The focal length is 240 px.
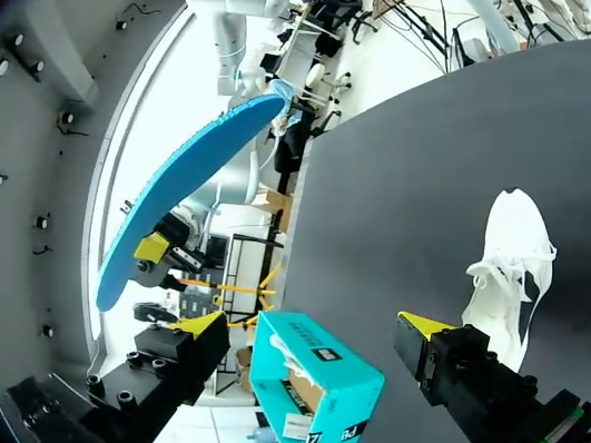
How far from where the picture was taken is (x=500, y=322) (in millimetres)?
175

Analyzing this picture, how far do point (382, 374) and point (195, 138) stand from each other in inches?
20.17

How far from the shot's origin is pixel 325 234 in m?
0.731

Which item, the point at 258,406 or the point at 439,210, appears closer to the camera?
the point at 439,210

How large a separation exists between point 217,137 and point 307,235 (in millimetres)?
714

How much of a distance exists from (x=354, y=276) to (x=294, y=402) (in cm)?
46.7

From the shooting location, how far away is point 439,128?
15.55 inches

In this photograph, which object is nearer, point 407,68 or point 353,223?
point 353,223

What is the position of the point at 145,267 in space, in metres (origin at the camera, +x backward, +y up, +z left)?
(-0.275, -0.062, 0.210)

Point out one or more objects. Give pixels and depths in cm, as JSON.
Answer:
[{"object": "insole", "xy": [181, 194], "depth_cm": 16.9}, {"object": "shoebox", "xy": [315, 394], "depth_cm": 56.0}]

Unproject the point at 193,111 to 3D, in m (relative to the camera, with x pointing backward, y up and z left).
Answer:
(-2.847, 1.545, 1.469)

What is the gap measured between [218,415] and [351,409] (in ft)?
10.040

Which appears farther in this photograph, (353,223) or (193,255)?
(353,223)

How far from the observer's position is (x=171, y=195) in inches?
6.27

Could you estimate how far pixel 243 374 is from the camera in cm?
275.7

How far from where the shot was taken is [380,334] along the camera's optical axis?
436 millimetres

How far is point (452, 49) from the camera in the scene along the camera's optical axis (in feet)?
2.286

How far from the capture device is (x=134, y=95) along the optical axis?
2.210 metres
